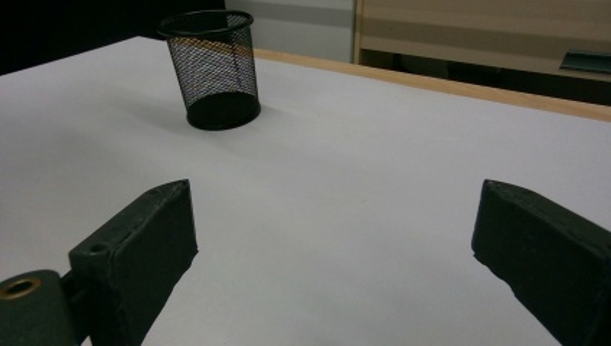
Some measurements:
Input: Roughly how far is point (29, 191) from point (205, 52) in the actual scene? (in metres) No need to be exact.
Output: 0.19 metres
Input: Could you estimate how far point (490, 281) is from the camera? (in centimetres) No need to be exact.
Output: 18 centimetres
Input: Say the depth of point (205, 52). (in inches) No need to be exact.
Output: 11 inches
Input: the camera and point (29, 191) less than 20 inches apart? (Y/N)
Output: Y
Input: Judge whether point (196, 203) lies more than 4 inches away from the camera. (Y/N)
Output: Y
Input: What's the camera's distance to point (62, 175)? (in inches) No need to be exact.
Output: 11 inches
